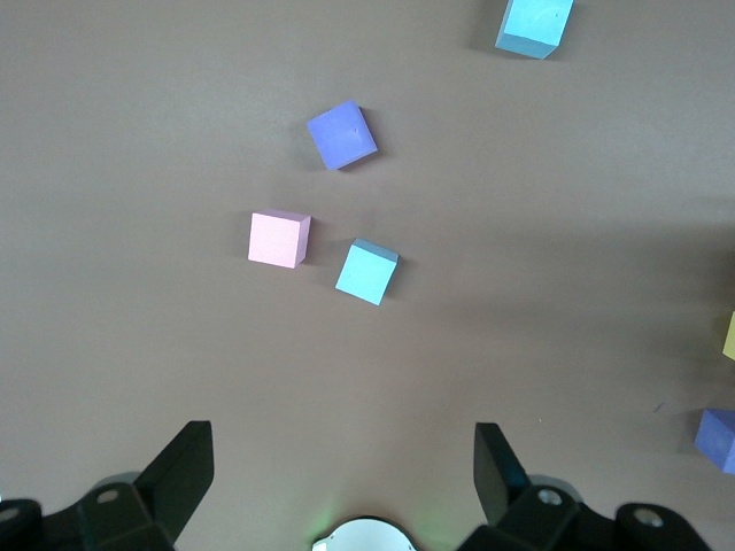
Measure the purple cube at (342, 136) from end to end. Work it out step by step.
True span ≈ 6.5 cm
Edges: (330, 109), (354, 161)
Span in the image = √((354 - 330)² + (161 - 109)²) = 57 px
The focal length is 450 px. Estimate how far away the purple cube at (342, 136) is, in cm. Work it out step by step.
Distance from the camera = focal length × true span / span in the image = 450 × 6.5 / 57 = 51.3 cm
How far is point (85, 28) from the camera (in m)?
0.571
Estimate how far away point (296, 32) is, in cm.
54.8
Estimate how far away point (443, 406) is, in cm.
65.3
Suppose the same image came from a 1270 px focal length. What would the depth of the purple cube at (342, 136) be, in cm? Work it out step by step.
Distance from the camera = focal length × true span / span in the image = 1270 × 6.5 / 57 = 144.8 cm
